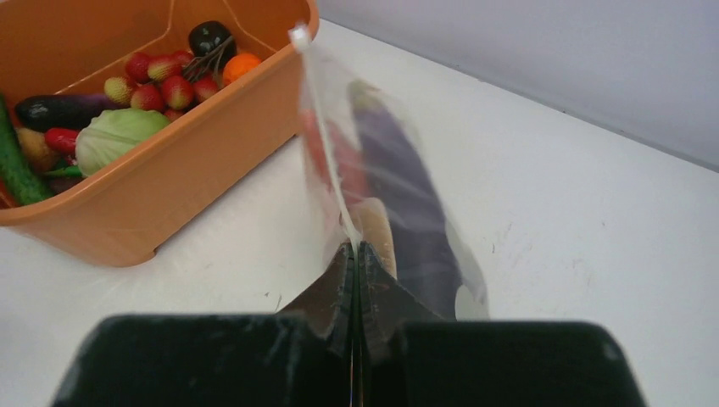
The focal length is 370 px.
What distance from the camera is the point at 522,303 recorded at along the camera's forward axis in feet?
1.387

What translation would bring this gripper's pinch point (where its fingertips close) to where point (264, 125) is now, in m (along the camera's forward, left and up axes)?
(0.269, 0.108, 0.111)

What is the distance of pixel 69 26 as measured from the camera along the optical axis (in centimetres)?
43.5

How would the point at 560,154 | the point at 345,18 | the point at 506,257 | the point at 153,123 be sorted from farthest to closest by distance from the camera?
the point at 345,18 > the point at 560,154 > the point at 506,257 > the point at 153,123

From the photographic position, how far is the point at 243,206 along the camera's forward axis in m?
0.465

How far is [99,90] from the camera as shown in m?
0.494

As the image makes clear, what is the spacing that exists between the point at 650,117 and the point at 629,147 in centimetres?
5.0

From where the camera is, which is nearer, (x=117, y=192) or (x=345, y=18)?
(x=117, y=192)

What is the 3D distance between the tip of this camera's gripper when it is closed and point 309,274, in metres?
0.289

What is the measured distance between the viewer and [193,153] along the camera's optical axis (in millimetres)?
351

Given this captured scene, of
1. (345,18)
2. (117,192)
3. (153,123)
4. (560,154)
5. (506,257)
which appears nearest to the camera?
(117,192)

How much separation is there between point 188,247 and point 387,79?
0.395 meters

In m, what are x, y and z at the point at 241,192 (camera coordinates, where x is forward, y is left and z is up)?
(0.474, 0.154, 0.018)

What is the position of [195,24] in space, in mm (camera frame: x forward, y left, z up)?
(535, 243, 269)

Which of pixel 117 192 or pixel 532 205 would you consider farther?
pixel 532 205

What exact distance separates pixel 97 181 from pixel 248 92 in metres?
0.153

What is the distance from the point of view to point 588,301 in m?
0.428

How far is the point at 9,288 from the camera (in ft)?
1.312

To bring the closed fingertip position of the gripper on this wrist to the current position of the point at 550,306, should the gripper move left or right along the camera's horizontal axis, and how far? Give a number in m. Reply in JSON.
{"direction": "right", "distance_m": 0.223}

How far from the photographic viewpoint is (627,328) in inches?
16.29

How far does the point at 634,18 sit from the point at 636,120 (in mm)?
154

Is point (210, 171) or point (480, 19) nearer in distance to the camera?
point (210, 171)

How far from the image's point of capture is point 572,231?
0.475 m

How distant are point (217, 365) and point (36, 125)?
53.5 cm

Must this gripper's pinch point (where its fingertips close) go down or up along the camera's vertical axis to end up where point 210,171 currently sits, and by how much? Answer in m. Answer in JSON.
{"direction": "up", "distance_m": 0.056}

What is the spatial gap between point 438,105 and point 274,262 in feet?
1.147

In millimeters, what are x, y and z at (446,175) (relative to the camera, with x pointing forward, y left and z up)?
(507, -120, 43)
